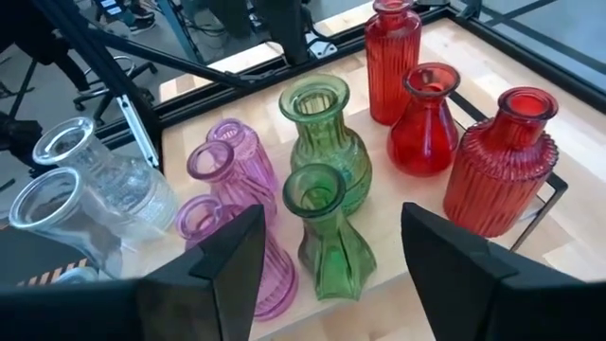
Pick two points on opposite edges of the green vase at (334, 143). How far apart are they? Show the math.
Physical size ≈ 6.0 cm
Opposite edges: (291, 156), (359, 136)
Apparent size = √((359 - 291)² + (156 - 136)²) = 71 px
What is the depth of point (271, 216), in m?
0.271
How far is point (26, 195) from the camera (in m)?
0.205
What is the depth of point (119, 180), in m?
0.280
